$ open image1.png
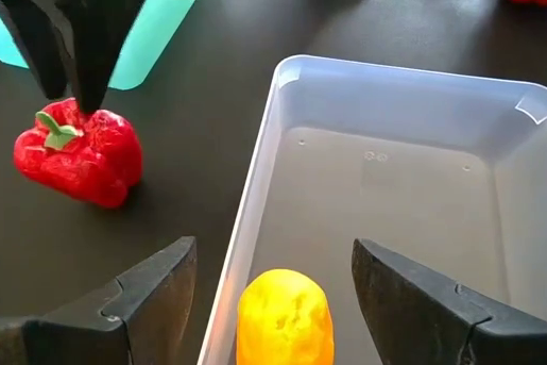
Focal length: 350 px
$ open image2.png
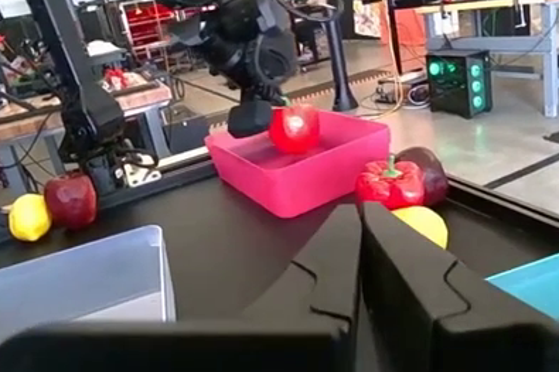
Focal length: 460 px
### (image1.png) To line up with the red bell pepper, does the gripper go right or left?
left

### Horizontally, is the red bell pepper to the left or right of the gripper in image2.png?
right

